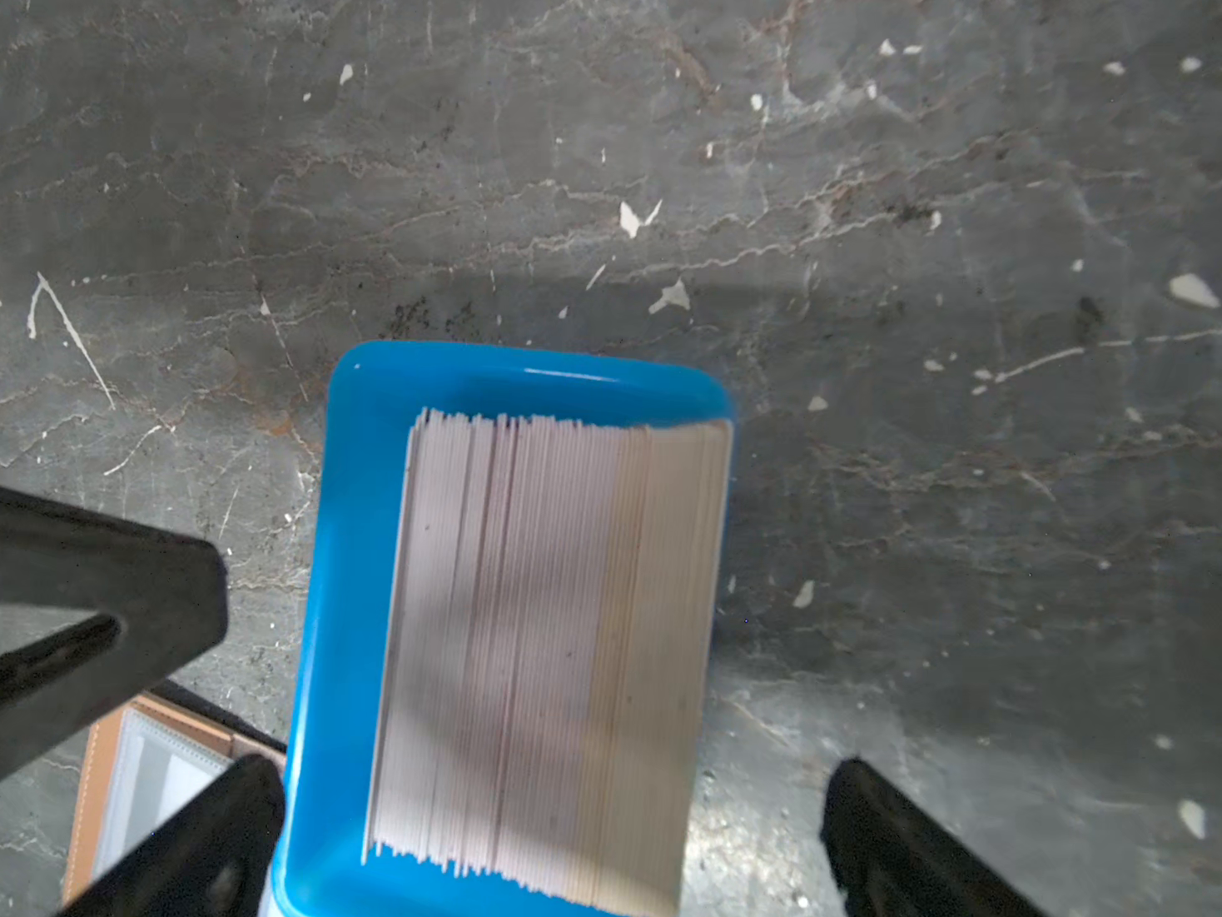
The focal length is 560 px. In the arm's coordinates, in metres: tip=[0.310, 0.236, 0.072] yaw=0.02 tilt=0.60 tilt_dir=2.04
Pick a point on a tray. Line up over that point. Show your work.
Tray: pixel (345, 570)
Where the gripper would land: (581, 755)
Offset right in the picture ≈ -0.061 m
Offset up in the picture ≈ 0.030 m
Picture right, in the arm's axes = (cos(yaw), sin(yaw)) = (cos(0.02), sin(0.02)) = (1.000, 0.020)
Picture up, in the arm's axes = (-sin(yaw), cos(yaw)) = (-0.020, 1.000)
Move = offset right × picture right + offset up × picture up = -0.061 × (1.000, 0.020) + 0.030 × (-0.020, 1.000) = (-0.062, 0.029) m
New position = tip + move = (0.310, 0.236) + (-0.062, 0.029) = (0.248, 0.265) m
Distance to move = √((-0.062)² + 0.029²) = 0.068 m
Already lined up (within 0.02 m)? 0.068 ≥ 0.02, so no
